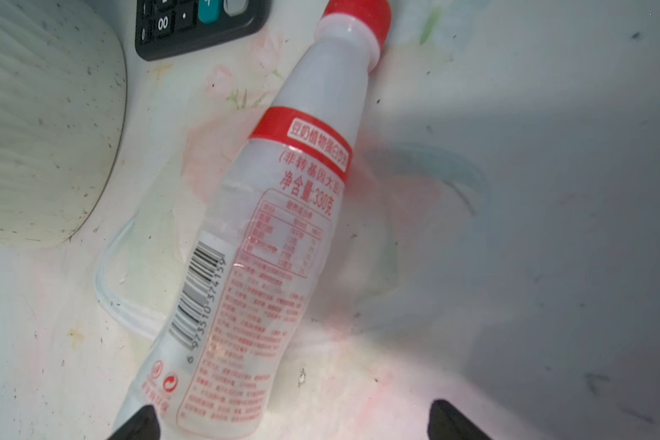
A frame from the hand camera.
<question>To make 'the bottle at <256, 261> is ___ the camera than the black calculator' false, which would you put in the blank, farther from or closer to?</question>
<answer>farther from</answer>
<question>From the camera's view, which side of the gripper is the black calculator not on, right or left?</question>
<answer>right</answer>
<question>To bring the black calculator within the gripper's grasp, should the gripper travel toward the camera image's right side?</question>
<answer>no</answer>
